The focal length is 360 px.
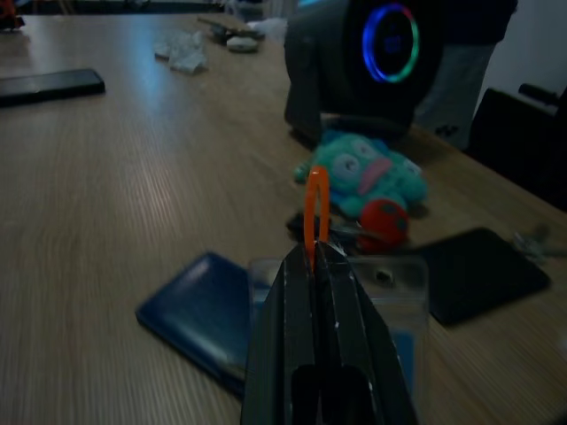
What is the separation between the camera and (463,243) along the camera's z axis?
10.29 inches

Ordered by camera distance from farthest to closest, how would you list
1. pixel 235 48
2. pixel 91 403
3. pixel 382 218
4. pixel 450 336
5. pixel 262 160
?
pixel 235 48, pixel 262 160, pixel 382 218, pixel 450 336, pixel 91 403

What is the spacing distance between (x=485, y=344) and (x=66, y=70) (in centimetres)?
62.9

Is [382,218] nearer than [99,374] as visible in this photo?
No

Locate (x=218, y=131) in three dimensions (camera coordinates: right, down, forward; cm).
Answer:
(-7.2, -9.0, 39.7)

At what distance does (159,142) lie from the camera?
36.9cm

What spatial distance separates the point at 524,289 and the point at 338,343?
222 mm

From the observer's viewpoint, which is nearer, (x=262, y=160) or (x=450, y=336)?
(x=450, y=336)

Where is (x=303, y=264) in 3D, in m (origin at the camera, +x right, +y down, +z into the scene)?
(0.005, 0.013, 0.091)

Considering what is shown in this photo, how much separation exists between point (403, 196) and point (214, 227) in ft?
0.503

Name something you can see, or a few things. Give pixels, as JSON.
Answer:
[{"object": "clear plastic case", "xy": [390, 293]}]

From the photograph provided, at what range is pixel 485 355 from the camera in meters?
0.190

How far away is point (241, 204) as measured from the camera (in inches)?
11.46

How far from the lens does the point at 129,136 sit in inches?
14.78

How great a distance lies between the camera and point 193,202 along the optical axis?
0.945 feet

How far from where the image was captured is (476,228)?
27.7cm

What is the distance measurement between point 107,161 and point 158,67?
30.6 centimetres

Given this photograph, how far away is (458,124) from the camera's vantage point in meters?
0.935
